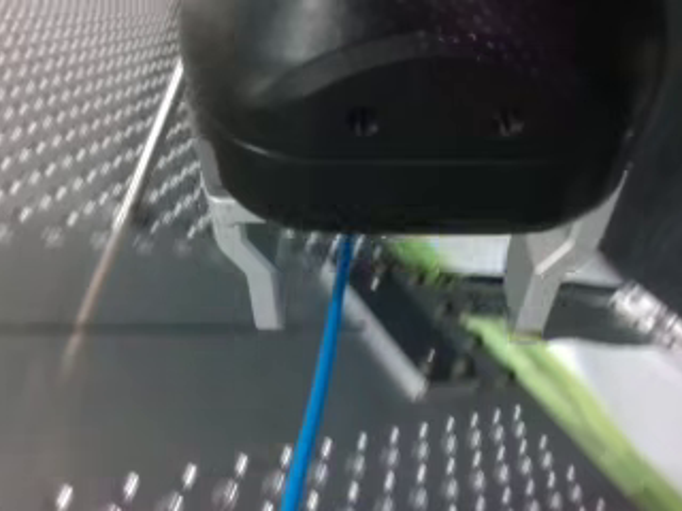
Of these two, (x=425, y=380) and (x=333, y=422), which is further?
(x=425, y=380)

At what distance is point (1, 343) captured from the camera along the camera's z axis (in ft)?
0.71

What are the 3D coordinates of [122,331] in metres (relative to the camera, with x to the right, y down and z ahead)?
(-0.084, 0.029, 0.251)

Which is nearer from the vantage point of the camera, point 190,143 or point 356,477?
point 356,477

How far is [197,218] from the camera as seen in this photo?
351 mm

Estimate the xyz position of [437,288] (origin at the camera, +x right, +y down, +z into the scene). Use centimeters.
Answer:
(6.5, 2.2, 43.0)

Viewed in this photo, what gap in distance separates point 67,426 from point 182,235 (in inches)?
5.57

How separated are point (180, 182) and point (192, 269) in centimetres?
8.6

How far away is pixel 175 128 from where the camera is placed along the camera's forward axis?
43.5 centimetres

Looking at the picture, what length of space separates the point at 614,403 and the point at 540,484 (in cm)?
14.1

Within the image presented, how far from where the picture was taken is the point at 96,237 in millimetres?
293

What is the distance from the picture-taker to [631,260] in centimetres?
67.5

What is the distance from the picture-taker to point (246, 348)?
0.28 m

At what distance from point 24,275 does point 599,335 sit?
1.408 ft

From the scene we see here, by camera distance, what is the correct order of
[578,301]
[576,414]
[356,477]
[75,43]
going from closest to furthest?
[356,477], [576,414], [75,43], [578,301]

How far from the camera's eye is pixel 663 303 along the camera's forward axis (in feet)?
2.13

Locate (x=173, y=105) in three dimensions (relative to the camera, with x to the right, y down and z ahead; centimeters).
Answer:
(-7.5, -6.7, 29.5)

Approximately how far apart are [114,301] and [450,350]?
18.7cm

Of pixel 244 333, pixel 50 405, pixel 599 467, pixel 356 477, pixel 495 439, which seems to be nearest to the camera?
pixel 50 405

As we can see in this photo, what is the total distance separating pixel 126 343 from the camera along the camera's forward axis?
24.6cm

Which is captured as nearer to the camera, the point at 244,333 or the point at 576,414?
the point at 244,333

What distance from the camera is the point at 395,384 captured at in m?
0.31

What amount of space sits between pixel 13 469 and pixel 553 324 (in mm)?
398
